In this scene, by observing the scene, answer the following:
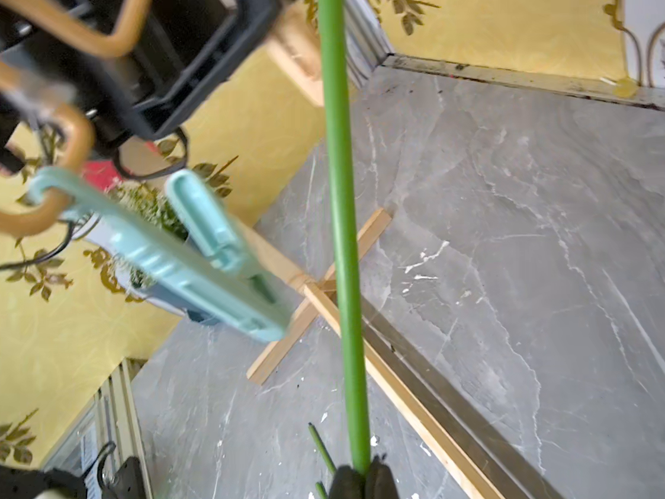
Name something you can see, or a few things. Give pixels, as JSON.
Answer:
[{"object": "teal peg", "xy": [154, 258]}]

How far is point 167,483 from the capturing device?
548mm

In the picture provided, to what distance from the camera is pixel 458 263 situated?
1.453ft

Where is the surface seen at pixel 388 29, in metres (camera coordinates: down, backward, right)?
(-0.353, -0.695, 0.100)

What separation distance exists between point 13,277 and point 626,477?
81.7 centimetres

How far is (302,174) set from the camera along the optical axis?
72.6cm

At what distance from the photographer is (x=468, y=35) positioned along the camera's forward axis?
1.849 feet

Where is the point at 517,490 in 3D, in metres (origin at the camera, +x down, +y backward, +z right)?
(0.179, -0.308, 0.149)

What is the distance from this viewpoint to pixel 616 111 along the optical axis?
417 millimetres

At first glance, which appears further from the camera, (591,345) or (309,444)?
(309,444)

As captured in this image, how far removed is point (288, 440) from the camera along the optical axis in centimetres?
46.1

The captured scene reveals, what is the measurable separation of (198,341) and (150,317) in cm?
18.5

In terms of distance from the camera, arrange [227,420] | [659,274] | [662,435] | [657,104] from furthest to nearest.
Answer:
[227,420] → [657,104] → [659,274] → [662,435]

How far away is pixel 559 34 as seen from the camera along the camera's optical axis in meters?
0.46

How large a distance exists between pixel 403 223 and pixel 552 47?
10.52 inches

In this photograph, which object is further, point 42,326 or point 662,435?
point 42,326

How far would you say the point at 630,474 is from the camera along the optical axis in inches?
10.70

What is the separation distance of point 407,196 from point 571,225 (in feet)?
0.69
